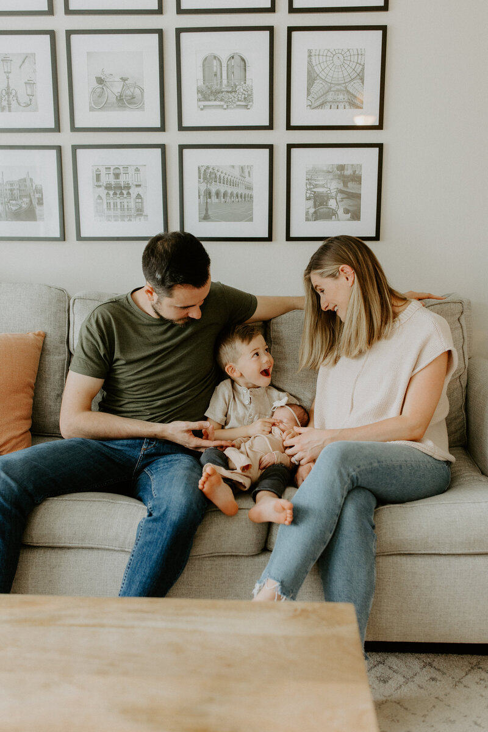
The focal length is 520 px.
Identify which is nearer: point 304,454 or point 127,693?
point 127,693

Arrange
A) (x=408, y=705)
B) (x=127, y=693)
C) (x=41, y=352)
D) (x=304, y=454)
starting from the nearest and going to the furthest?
1. (x=127, y=693)
2. (x=408, y=705)
3. (x=304, y=454)
4. (x=41, y=352)

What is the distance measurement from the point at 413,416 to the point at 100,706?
1124 mm

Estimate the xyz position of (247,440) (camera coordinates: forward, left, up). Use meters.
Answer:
(1.74, -0.01, -0.25)

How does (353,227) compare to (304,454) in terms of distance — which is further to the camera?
(353,227)

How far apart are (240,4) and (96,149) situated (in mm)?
828

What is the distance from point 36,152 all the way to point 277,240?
112cm

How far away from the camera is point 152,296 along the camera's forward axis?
5.55 ft

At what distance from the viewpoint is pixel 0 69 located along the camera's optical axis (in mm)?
2191

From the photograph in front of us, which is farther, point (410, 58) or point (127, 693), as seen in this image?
point (410, 58)

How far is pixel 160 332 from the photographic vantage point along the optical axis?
1.79m

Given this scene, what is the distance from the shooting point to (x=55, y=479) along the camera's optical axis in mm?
1530

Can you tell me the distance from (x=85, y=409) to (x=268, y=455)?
0.63 metres

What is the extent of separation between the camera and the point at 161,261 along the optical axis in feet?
5.20

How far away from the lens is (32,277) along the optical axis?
7.72 ft

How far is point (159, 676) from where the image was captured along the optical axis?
2.59 ft

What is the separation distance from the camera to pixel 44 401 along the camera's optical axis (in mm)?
2004

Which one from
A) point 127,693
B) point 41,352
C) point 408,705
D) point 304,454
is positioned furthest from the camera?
point 41,352

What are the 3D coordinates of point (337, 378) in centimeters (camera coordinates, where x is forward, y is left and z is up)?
(176, -32, -4)

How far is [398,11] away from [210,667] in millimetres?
2390

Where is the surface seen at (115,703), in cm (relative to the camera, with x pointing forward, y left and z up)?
(75, 19, -49)

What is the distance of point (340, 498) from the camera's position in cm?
134

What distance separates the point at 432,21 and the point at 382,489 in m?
1.90
